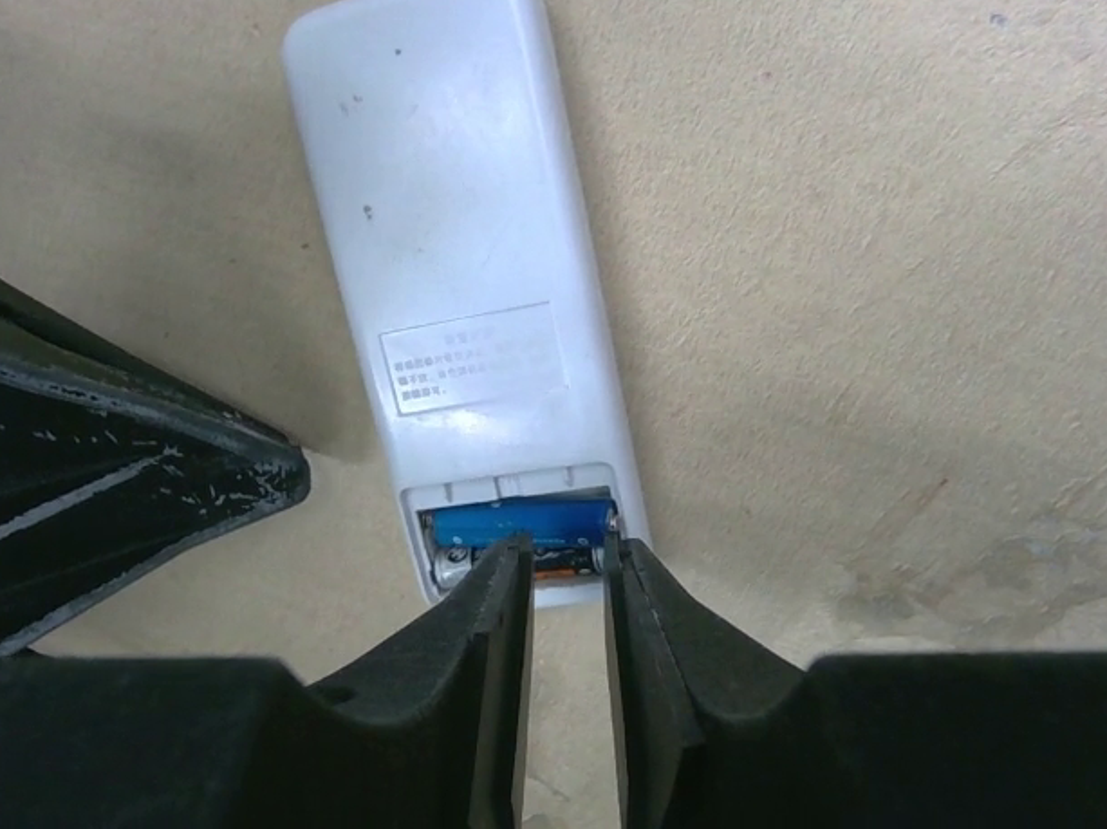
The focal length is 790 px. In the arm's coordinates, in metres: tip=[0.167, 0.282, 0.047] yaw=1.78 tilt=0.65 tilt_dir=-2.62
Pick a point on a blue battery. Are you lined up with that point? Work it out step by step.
Blue battery: pixel (567, 522)
Where the gripper would land if lowered straight down: (591, 511)
Offset right in the image ≈ -0.005 m
Offset up in the image ≈ -0.003 m
Image right, in the arm's axes = (cos(yaw), sin(yaw)) = (cos(1.78), sin(1.78)) = (-0.208, 0.978)
Image up, in the arm's axes = (-sin(yaw), cos(yaw)) = (-0.978, -0.208)
Move = offset right × image right + offset up × image up = -0.005 × (-0.208, 0.978) + (-0.003) × (-0.978, -0.208) = (0.004, -0.004) m
Target = tip + move = (0.167, 0.282) + (0.004, -0.004) = (0.171, 0.278) m
Length of the move = √(0.004² + (-0.004)²) = 0.006 m
Lined up (within 0.02 m)? 0.006 < 0.02, so yes
